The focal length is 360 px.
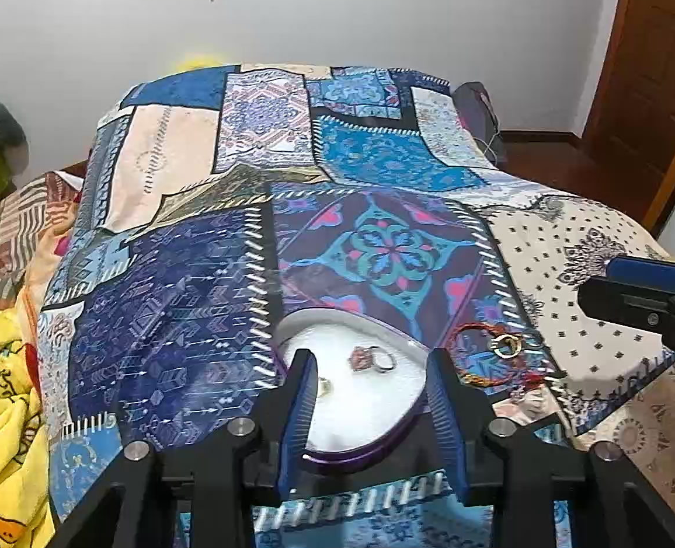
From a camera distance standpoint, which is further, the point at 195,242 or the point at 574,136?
the point at 574,136

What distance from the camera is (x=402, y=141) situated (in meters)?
0.650

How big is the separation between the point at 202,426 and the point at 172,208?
13.05 inches

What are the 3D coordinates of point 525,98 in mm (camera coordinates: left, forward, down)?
(-1005, 1598, -970)

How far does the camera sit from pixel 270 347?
24.4 cm

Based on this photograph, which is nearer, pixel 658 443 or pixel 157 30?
pixel 658 443

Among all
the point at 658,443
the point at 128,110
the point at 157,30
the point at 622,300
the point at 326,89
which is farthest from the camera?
the point at 157,30

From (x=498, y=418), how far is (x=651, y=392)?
236 millimetres

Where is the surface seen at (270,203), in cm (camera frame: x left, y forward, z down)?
(6.4, 33.3, -6.7)

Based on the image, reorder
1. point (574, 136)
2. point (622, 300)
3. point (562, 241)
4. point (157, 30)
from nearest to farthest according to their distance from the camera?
point (622, 300) < point (562, 241) < point (157, 30) < point (574, 136)

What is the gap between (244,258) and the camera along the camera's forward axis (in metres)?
0.288

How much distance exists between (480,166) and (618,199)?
1.580 metres

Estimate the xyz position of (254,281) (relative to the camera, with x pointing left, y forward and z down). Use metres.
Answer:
(0.066, 0.280, 0.006)

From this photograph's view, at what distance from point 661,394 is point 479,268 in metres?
0.196

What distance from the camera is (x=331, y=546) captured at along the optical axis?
0.147m

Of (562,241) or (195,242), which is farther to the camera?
(562,241)

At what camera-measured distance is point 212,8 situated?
100.8 cm

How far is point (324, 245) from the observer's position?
0.974ft

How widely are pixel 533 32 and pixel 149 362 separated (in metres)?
2.003

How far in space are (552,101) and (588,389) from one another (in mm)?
2072

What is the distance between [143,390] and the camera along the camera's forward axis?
8.62 inches

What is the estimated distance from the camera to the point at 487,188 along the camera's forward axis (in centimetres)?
46.7

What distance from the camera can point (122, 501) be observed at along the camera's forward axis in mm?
52
